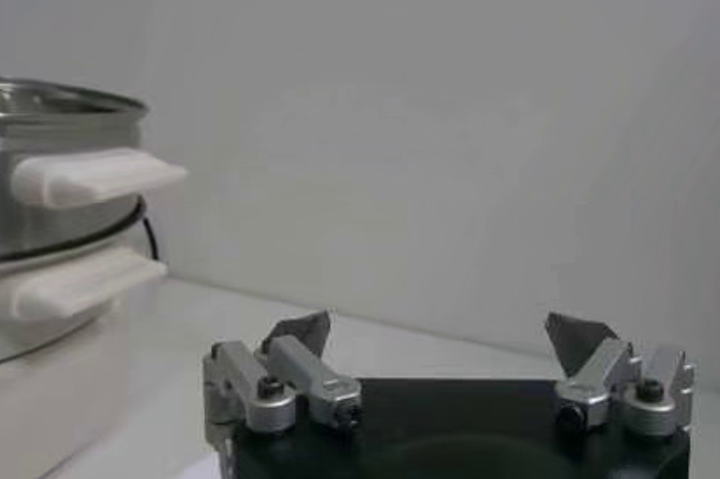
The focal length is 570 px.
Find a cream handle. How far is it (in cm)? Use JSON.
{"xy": [63, 180], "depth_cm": 27.6}
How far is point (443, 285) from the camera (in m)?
0.607
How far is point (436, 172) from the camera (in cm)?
58.7
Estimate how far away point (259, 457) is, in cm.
12.8
